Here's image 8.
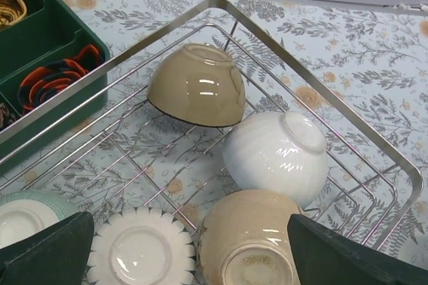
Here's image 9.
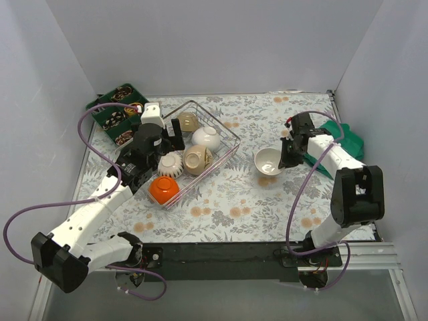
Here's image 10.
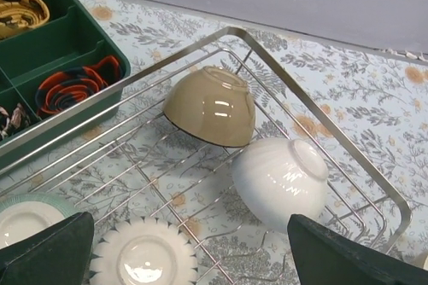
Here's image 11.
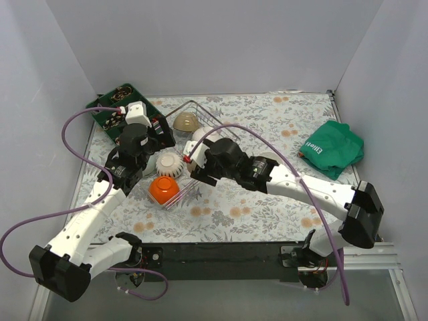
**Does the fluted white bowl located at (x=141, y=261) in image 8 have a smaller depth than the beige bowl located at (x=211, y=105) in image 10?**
Yes

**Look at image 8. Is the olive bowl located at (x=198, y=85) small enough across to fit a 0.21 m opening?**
Yes

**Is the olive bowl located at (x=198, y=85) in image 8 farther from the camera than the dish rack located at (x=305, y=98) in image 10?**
No

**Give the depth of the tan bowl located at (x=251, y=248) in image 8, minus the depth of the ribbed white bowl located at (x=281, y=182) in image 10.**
-0.066 m

